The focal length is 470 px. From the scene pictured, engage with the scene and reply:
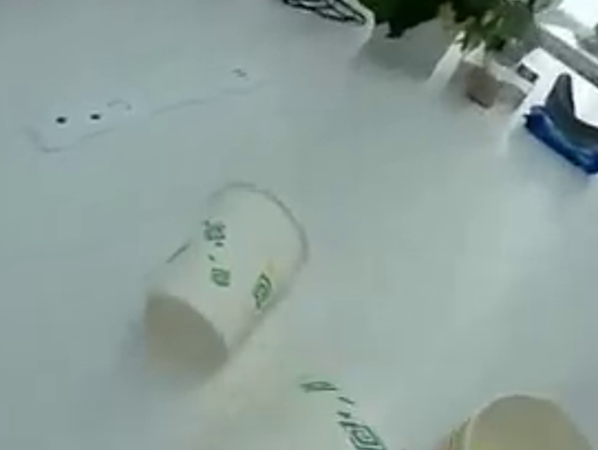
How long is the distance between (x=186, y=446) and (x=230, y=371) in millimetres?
54

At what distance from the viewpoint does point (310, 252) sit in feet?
1.16

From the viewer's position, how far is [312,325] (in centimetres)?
30.2

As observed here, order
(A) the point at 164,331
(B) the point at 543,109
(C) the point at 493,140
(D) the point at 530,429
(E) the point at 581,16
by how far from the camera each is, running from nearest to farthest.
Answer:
(D) the point at 530,429
(A) the point at 164,331
(C) the point at 493,140
(B) the point at 543,109
(E) the point at 581,16

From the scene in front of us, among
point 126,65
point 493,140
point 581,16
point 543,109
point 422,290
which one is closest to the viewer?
point 422,290

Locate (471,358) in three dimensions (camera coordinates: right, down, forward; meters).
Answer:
(0.125, 0.097, 0.316)

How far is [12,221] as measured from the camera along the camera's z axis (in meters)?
0.29

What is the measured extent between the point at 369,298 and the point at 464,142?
1.169 feet

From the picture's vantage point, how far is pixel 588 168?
701 millimetres

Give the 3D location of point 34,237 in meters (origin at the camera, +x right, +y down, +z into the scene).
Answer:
(-0.187, 0.001, 0.290)

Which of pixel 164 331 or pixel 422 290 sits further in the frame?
pixel 422 290

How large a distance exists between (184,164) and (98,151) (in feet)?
0.26

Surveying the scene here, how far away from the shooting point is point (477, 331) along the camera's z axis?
33.9 cm

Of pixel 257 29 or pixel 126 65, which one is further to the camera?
pixel 257 29

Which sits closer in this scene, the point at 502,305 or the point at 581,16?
the point at 502,305

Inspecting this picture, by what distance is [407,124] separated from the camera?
579 mm

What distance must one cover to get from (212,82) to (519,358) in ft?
1.39

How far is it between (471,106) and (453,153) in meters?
0.21

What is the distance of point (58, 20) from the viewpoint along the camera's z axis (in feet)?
1.81

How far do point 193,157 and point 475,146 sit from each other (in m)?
0.39

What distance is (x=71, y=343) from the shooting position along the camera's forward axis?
0.802ft

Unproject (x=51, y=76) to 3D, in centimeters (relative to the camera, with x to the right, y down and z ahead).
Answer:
(-27.6, -16.7, 44.2)

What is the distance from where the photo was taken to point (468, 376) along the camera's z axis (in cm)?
30.3
